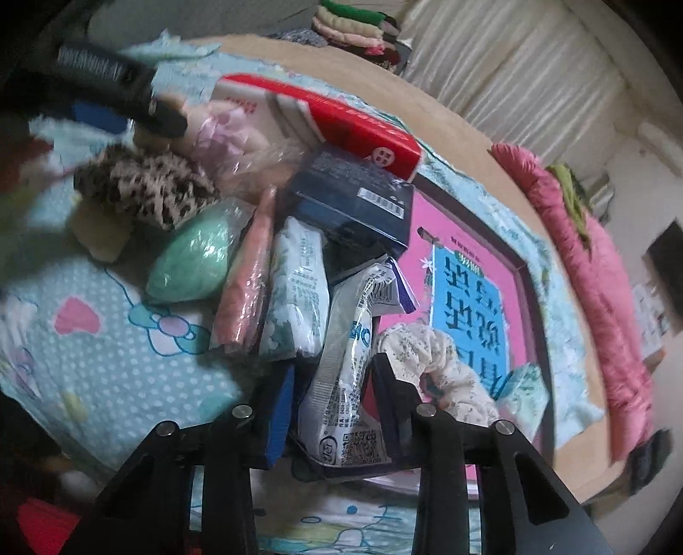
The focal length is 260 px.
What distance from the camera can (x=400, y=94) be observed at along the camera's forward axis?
0.730m

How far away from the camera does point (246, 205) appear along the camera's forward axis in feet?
0.425

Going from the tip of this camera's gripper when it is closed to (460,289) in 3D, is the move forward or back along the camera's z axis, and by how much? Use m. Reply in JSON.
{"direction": "forward", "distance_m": 0.104}

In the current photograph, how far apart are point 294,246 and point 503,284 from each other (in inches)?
11.37

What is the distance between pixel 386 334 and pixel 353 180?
3.48 inches

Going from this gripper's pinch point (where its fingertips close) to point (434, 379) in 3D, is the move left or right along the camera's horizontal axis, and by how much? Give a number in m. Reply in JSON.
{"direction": "right", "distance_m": 0.059}

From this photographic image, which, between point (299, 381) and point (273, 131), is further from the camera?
point (273, 131)

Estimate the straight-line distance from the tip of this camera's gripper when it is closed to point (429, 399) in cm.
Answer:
6.4

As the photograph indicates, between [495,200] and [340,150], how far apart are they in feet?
1.665

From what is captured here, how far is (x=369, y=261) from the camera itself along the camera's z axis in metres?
0.129

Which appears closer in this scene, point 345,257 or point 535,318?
point 345,257

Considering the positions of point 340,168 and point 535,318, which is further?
point 535,318

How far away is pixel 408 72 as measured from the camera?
1.844m

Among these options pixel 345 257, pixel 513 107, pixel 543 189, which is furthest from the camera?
pixel 513 107

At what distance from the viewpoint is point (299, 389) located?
10.3 centimetres

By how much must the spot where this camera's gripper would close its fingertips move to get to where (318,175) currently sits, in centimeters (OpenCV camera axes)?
(-1.1, -9.9, 0.3)

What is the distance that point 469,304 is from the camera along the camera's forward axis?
229 mm

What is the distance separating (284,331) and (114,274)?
113 mm

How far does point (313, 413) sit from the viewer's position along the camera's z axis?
94mm

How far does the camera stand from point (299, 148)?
5.56 inches

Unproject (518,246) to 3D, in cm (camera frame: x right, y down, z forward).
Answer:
(35.0, -8.8, 41.6)

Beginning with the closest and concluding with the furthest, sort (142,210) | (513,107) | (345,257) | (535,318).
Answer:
1. (142,210)
2. (345,257)
3. (535,318)
4. (513,107)

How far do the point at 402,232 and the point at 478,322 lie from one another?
14.6 centimetres

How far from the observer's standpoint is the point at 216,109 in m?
0.123

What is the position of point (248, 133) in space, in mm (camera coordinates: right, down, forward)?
(-57, -102, 141)

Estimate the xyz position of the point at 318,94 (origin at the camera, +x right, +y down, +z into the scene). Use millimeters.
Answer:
(-14, -150, 160)

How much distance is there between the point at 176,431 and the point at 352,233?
0.371ft
